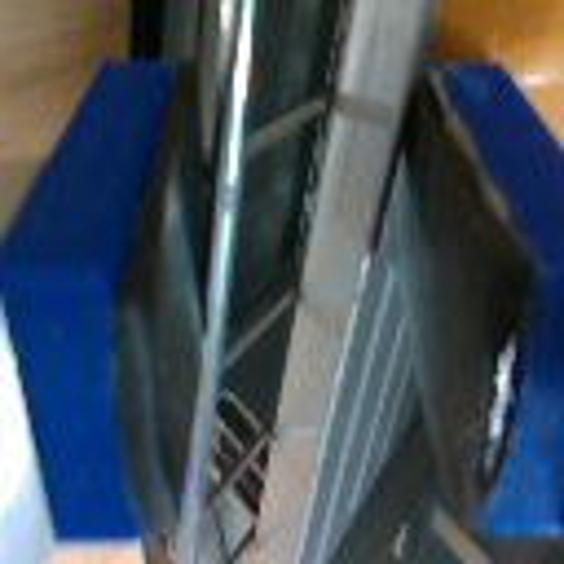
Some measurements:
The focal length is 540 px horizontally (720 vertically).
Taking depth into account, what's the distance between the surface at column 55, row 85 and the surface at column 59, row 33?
about 12 mm
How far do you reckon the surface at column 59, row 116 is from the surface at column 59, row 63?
about 13 mm
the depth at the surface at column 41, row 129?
about 175 mm
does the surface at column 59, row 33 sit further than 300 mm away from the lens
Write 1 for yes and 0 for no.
0
